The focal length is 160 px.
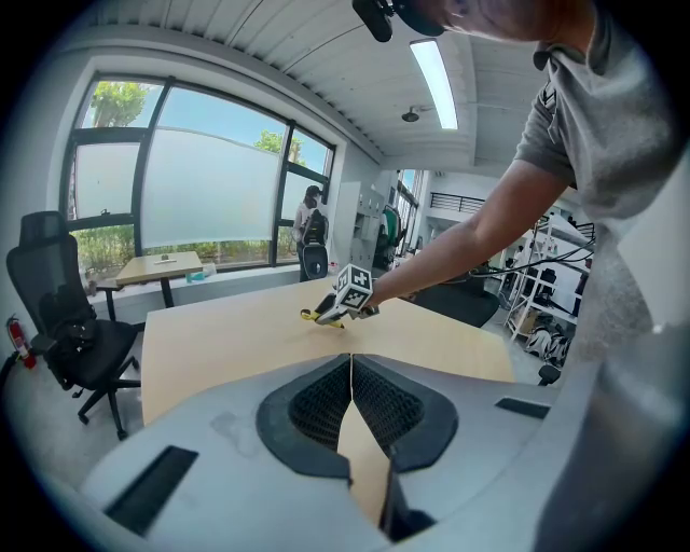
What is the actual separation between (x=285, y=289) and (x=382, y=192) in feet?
11.759

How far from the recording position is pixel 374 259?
152.31 inches

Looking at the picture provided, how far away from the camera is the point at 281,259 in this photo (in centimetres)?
241.0

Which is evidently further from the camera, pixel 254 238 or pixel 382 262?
pixel 382 262

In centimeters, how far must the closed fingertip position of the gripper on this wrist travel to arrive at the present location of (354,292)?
25.2

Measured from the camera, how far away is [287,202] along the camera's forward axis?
2.140 metres

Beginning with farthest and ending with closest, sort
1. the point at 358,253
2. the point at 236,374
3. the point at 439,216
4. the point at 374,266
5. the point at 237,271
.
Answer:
the point at 439,216 → the point at 374,266 → the point at 358,253 → the point at 237,271 → the point at 236,374

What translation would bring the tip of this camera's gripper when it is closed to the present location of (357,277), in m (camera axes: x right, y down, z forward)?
(0.008, -0.054, 0.266)

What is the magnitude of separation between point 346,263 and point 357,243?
0.389 metres

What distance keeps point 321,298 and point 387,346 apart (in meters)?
0.388

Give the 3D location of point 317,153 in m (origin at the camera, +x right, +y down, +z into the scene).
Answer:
(-0.522, -1.980, 2.233)

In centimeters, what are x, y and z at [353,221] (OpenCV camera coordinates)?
(4.1, -84.1, 237.8)

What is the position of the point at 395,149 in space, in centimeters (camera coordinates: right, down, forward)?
(85.0, -245.1, 261.3)

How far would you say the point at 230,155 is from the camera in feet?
4.450

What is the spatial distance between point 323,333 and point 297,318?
120 millimetres

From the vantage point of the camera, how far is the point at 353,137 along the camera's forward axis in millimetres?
2193

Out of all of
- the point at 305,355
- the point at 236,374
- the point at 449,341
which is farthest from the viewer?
the point at 449,341

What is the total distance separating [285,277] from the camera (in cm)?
230.5

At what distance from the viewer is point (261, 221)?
1.980 m

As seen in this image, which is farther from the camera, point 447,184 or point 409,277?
point 447,184

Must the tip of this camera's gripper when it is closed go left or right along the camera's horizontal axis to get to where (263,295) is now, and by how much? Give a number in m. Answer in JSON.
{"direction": "left", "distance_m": 0.384}

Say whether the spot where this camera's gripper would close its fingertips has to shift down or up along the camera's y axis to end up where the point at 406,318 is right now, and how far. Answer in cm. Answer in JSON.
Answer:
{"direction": "down", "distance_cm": 13.2}

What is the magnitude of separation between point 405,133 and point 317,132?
136.1cm

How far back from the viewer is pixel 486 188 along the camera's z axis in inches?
139.52

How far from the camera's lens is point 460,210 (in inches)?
163.01

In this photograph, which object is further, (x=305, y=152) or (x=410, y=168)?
(x=410, y=168)

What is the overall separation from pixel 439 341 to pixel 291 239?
2387mm
